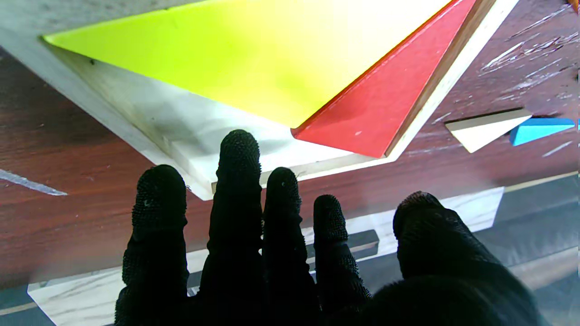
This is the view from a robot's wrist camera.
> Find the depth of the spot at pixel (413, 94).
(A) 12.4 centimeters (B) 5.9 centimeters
A
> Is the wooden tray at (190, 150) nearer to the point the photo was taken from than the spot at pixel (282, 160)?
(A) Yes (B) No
A
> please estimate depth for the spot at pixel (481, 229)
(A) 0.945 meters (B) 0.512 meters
B
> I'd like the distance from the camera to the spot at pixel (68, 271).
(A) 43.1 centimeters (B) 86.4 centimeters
A
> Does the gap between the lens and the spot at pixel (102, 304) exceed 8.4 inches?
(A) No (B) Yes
B
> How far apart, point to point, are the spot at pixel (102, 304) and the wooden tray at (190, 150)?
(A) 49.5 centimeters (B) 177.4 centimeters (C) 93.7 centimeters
A
